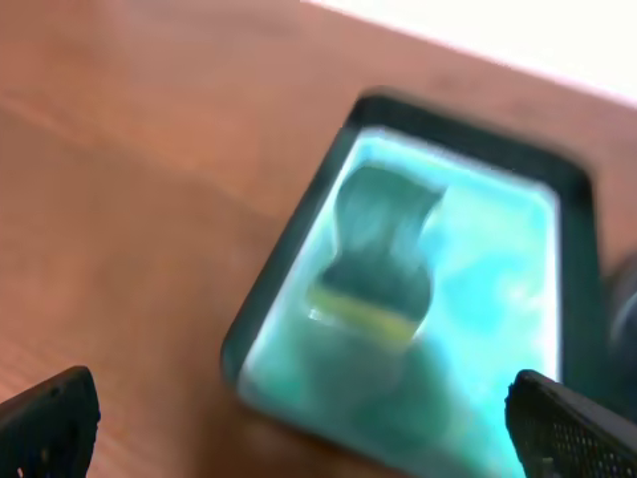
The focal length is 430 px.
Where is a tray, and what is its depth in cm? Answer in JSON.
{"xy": [272, 287], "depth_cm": 26.0}
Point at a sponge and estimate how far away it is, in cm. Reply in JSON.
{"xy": [377, 252], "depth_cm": 26.3}
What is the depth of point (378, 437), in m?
0.217
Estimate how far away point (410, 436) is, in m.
0.219
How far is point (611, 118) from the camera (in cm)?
44.9
